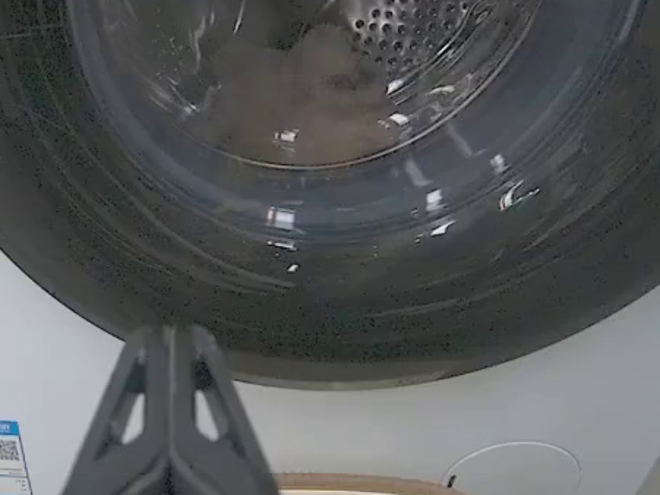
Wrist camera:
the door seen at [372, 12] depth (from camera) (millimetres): 442
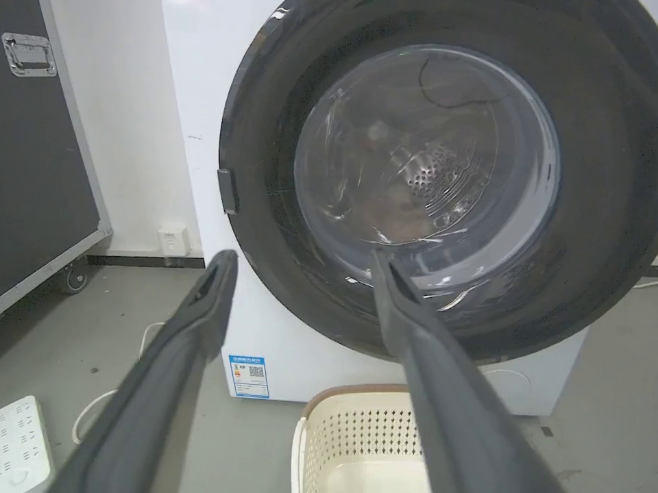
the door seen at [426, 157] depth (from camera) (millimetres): 464
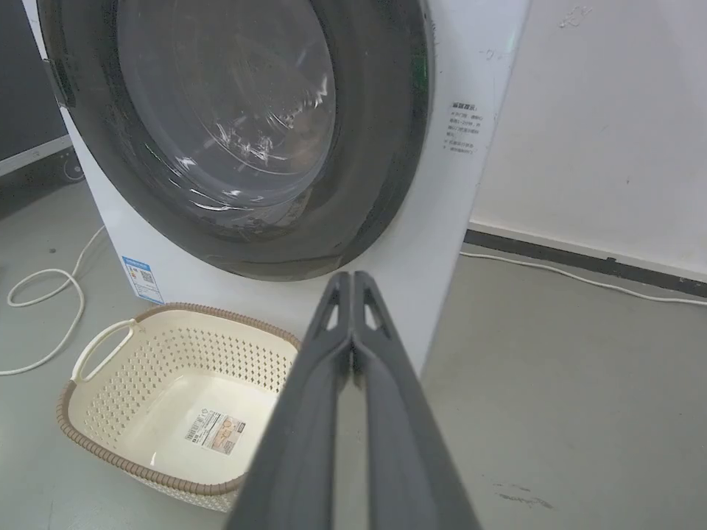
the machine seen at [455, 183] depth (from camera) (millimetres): 376
